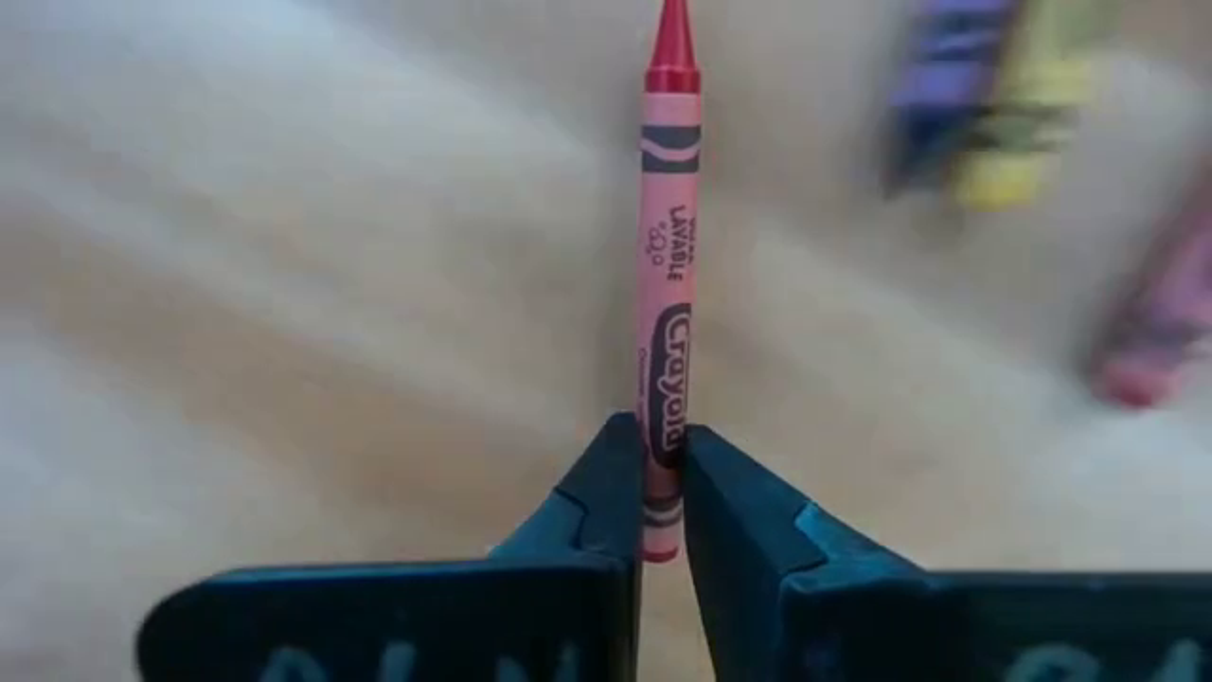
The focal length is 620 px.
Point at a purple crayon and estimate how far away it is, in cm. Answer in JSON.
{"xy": [923, 125], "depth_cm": 9.4}
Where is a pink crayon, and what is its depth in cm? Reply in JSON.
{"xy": [1159, 334], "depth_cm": 10.0}
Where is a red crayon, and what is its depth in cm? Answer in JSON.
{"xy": [671, 84], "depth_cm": 8.7}
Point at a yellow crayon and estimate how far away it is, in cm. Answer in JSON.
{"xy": [1046, 78], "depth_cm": 9.0}
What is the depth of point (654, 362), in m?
0.10
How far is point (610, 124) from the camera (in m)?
0.10
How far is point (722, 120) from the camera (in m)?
0.10
